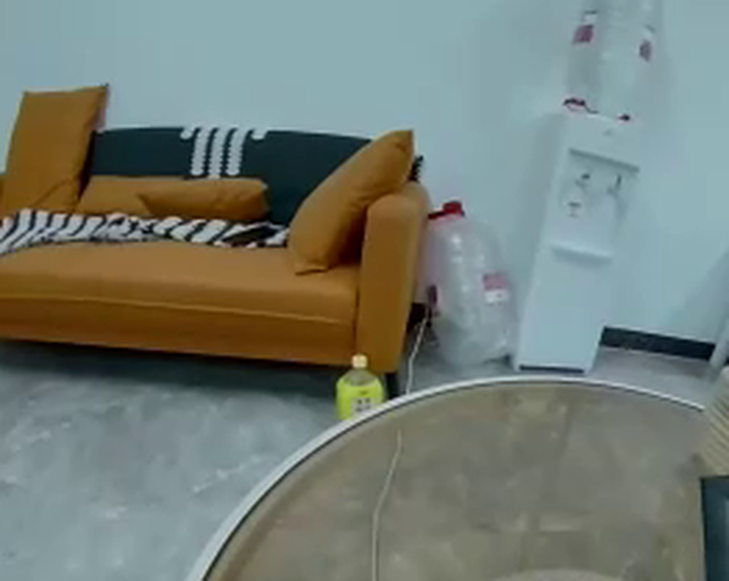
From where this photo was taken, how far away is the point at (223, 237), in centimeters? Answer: About 120.2 centimeters from the camera.
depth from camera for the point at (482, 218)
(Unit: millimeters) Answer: I'd say 1551 millimeters.
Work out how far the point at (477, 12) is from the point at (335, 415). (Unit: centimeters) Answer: They're about 136.3 centimeters apart.
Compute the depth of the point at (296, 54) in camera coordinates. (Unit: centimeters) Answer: The depth is 150.4 centimeters.
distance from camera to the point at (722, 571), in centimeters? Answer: 11.2 centimeters from the camera.
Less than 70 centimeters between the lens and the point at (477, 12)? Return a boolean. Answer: False
